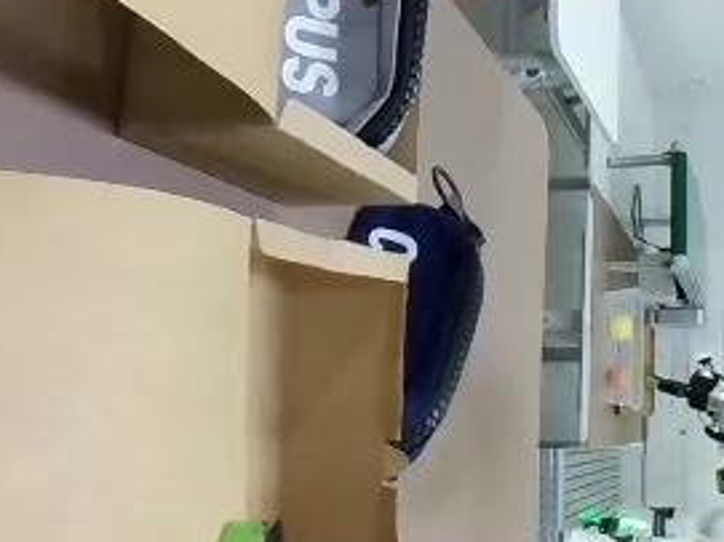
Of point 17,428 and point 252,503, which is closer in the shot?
point 17,428

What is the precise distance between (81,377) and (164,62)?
18.9cm

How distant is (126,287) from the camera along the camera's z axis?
330 mm

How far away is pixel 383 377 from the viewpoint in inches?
22.68

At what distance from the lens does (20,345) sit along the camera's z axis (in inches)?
11.25

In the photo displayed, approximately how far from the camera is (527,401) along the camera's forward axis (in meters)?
1.165

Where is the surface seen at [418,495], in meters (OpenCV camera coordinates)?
(0.046, 0.194, 0.825)

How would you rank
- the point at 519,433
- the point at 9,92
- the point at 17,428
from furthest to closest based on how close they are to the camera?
the point at 519,433 → the point at 9,92 → the point at 17,428

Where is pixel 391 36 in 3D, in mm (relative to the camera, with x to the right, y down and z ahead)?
(15, -135, 548)

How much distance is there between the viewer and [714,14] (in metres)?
2.992

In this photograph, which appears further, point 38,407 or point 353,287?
point 353,287

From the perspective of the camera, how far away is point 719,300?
339.4 cm

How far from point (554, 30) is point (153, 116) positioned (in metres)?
1.035

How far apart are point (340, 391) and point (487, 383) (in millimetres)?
446

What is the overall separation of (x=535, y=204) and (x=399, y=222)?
1.608 feet

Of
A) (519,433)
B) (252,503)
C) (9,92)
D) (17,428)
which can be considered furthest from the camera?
(519,433)

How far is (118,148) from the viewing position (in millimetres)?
456

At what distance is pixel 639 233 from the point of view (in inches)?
96.82

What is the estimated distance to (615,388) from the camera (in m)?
2.266

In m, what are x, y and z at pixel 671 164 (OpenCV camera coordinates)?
(0.710, -0.250, 2.147)

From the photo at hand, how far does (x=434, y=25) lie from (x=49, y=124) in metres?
0.513

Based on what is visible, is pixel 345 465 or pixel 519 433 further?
pixel 519 433

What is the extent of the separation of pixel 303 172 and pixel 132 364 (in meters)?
0.195
